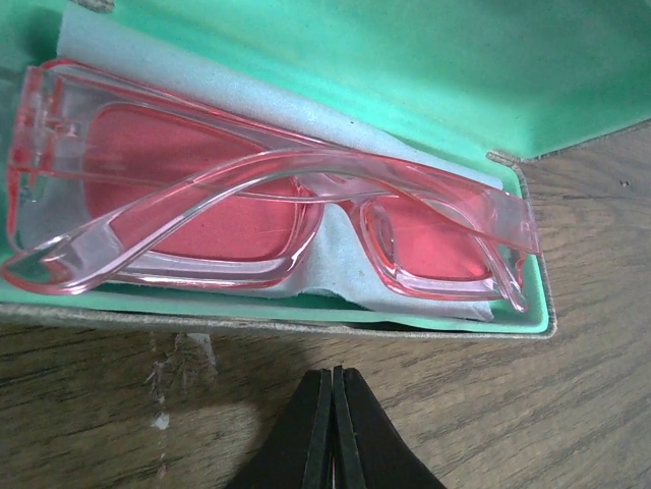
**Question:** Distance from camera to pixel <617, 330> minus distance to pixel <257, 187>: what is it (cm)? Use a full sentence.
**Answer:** The additional distance from the camera to pixel <617, 330>, beyond pixel <257, 187>, is 8.9 centimeters.

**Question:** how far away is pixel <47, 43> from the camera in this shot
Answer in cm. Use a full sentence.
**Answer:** Along the camera's viewing axis, pixel <47, 43> is 7.7 centimeters out.

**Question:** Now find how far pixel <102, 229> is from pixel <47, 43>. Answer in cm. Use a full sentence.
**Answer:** A string stretched from pixel <47, 43> to pixel <102, 229> would measure 3.9 centimeters.

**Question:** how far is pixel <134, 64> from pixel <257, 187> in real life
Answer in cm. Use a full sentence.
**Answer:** From pixel <257, 187> to pixel <134, 64> it is 3.6 centimeters.

